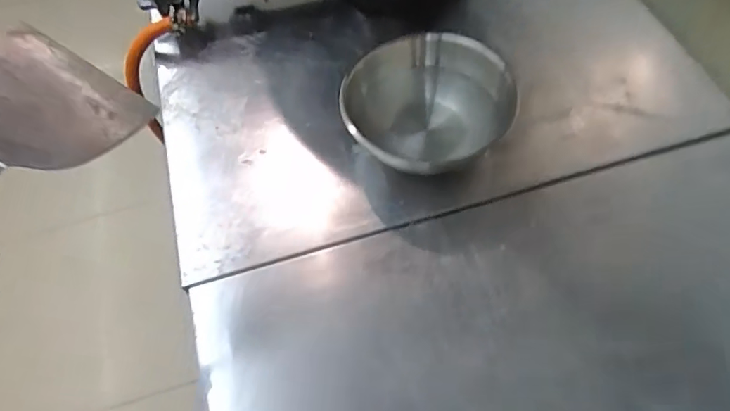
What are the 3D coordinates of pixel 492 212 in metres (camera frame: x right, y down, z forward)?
(0.145, 0.008, 0.580)

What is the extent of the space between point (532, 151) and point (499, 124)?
0.069 m

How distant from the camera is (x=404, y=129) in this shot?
0.618 m

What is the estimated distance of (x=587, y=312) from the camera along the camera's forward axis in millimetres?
512

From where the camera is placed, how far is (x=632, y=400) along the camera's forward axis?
1.541 ft

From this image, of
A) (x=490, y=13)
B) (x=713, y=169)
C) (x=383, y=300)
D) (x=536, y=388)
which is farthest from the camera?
(x=490, y=13)

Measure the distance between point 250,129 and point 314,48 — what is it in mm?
160

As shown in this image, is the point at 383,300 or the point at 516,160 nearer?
the point at 383,300

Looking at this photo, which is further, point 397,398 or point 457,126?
point 457,126

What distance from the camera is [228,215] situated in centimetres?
59.3

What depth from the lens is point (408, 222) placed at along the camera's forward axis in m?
0.575

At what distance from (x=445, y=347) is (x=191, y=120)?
431 millimetres

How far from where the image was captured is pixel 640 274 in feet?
1.752

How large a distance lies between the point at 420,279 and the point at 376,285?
47 millimetres

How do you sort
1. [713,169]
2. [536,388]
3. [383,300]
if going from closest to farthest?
[536,388] < [383,300] < [713,169]

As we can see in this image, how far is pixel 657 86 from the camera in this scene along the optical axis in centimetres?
68.1

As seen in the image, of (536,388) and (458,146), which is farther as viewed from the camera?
(458,146)

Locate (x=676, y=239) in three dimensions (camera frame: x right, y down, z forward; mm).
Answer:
(339, 37, 556)

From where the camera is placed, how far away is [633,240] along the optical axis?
55.5cm

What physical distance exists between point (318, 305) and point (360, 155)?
0.196 m

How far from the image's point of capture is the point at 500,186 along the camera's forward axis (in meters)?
0.594

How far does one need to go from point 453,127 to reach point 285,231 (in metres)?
0.230

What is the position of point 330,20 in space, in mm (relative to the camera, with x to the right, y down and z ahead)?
(-51, -276, 765)
